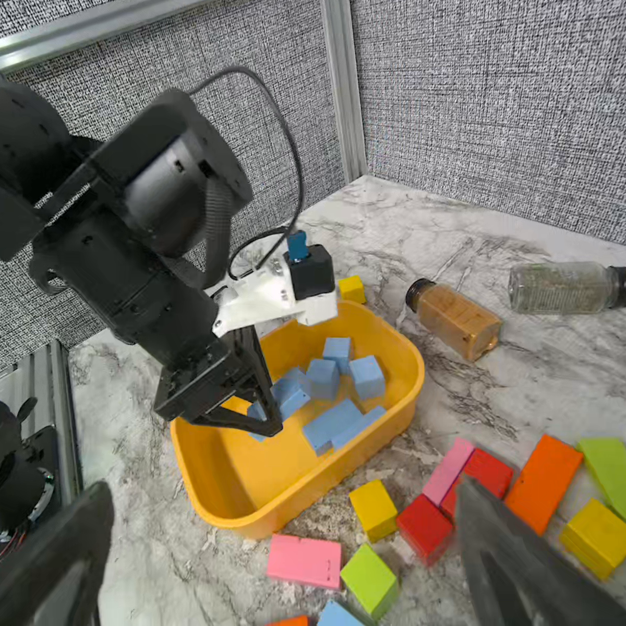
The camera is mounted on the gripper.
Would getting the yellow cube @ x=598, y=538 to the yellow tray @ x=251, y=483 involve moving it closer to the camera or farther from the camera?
farther
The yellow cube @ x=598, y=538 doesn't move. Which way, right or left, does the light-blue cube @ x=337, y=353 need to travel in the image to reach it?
right
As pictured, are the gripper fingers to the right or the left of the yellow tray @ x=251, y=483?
right
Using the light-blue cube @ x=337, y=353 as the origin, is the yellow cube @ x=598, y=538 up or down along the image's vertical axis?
down
